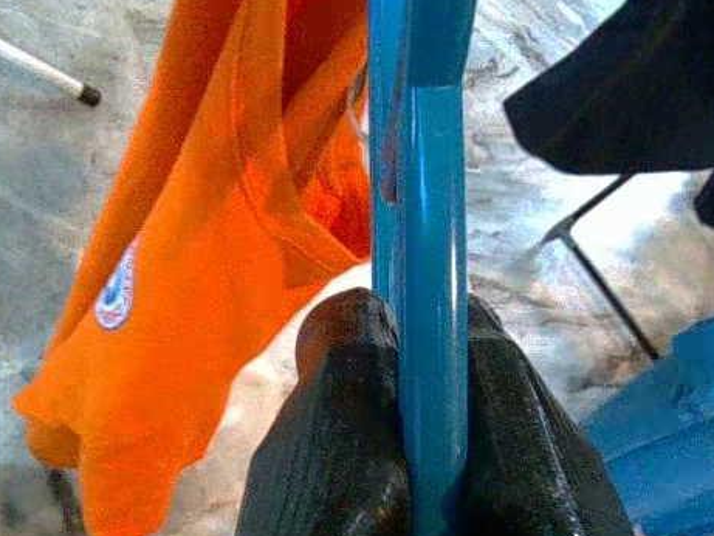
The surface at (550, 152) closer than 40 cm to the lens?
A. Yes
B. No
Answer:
B.
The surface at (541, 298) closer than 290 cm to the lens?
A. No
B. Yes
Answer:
B.
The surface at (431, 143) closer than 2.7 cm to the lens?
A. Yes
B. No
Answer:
B.
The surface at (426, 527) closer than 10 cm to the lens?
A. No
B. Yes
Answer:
B.
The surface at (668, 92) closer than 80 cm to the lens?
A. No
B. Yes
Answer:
B.
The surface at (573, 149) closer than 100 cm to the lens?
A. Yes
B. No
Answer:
A.
